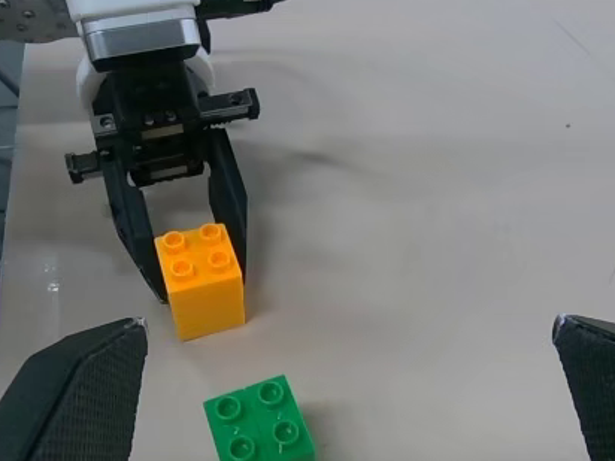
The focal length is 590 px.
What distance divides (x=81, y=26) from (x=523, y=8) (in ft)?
1.181

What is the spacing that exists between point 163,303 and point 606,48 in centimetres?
34.7

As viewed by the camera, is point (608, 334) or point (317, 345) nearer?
point (608, 334)

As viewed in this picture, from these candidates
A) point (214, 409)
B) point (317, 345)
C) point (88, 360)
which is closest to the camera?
point (88, 360)

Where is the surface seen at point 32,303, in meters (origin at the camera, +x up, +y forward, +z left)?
(-0.034, 0.268, 0.128)

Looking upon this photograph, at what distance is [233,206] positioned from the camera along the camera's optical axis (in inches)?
10.36

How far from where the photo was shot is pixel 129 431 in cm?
8.7

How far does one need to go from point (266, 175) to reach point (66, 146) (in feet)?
0.401

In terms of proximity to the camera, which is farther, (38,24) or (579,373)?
(38,24)

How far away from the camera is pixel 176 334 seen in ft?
0.830

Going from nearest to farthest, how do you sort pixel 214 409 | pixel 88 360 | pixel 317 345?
1. pixel 88 360
2. pixel 214 409
3. pixel 317 345

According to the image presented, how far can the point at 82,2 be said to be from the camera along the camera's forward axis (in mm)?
201

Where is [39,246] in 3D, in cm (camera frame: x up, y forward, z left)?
(-0.8, 29.3, 13.5)

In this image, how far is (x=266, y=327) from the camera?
0.833 ft

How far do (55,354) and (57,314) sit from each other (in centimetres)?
20.7

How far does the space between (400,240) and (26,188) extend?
205 millimetres

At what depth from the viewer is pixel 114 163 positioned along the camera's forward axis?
0.859ft

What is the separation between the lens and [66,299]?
26.9cm

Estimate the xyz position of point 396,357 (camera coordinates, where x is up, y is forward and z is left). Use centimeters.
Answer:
(-5.3, 24.1, -3.7)

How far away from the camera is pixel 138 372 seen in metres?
0.093

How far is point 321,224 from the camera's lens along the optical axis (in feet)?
0.975

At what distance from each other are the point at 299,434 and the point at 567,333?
107 millimetres
